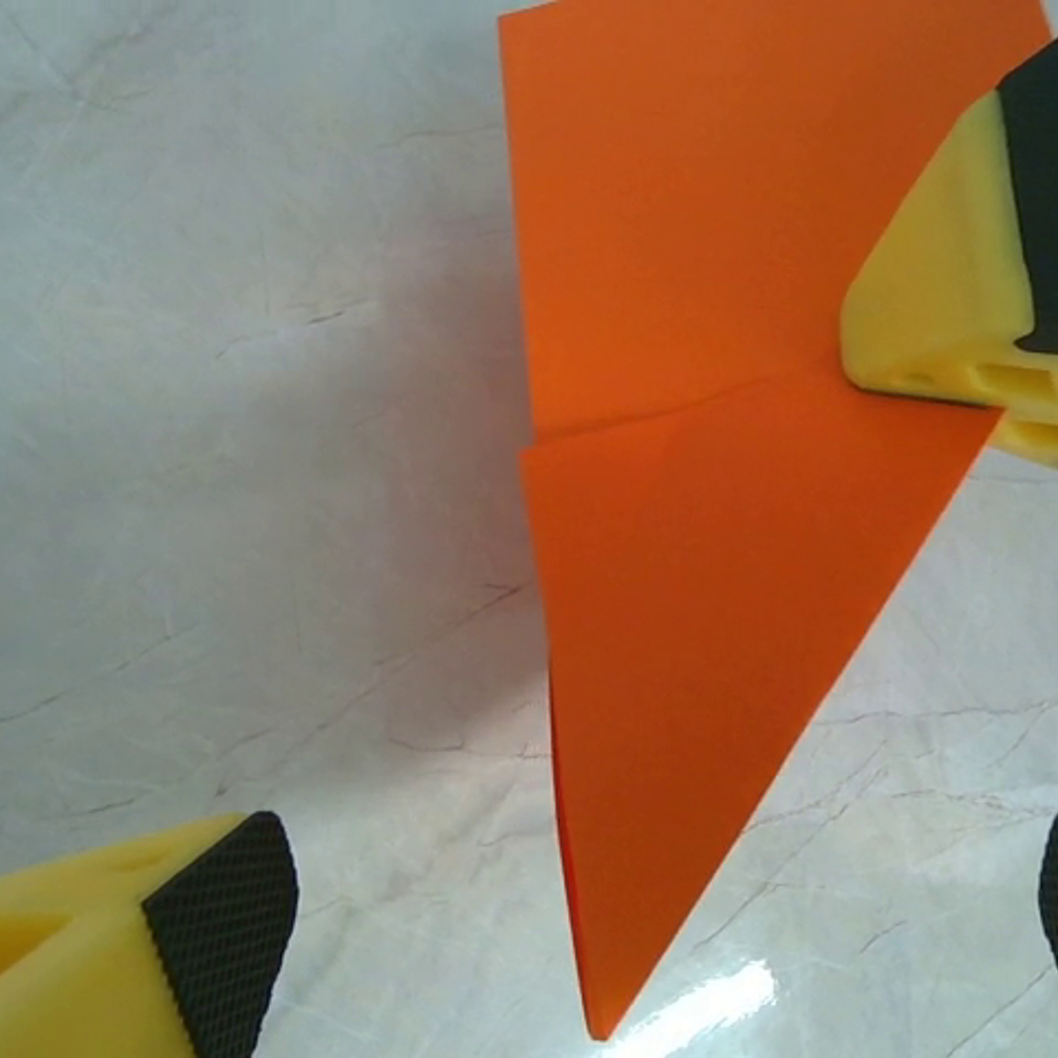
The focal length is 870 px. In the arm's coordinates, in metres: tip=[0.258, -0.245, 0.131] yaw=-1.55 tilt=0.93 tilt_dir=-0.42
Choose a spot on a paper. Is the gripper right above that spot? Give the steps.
Paper: pixel (715, 505)
Spot straight below the gripper: (566, 858)
Gap right in the image ≈ 0.016 m
Gap up in the image ≈ 0.049 m
Image right, in the arm's axes = (cos(yaw), sin(yaw)) = (cos(-1.55), sin(-1.55)) = (0.021, -1.000)
Image up, in the arm's axes = (-sin(yaw), cos(yaw)) = (1.000, 0.021)
Move = gap right × image right + gap up × image up = 0.016 × (0.021, -1.000) + 0.049 × (1.000, 0.021) = (0.049, -0.015) m
Target = tip + move = (0.258, -0.245) + (0.049, -0.015) = (0.307, -0.260) m
Length of the move = √(0.049² + (-0.015)²) = 0.051 m
Lined up (within 0.02 m)? 0.051 ≥ 0.02, so no
